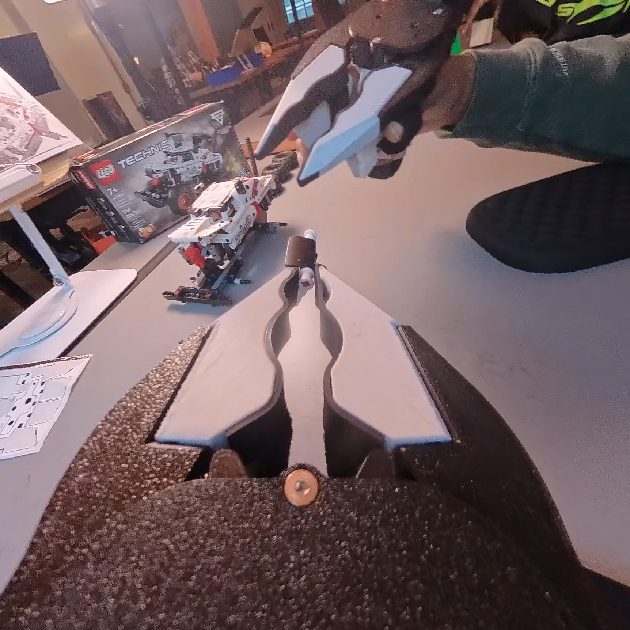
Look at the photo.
Operator: I need to know which is nearer the camera, the surface at [523, 413] or the surface at [431, 273].
Robot: the surface at [523, 413]
Operator: which one is more distant the surface at [619, 444] or the surface at [353, 91]
Robot: the surface at [353, 91]
Operator: Is it the surface at [314, 399] or the surface at [64, 324] that's closer to the camera?
Robot: the surface at [314, 399]
Operator: Calculate the distance from the surface at [523, 413] to the surface at [619, 444].
Robot: roughly 42 mm
Operator: what is distance between the surface at [314, 399] and the surface at [64, 324]
Robot: roughly 367 mm
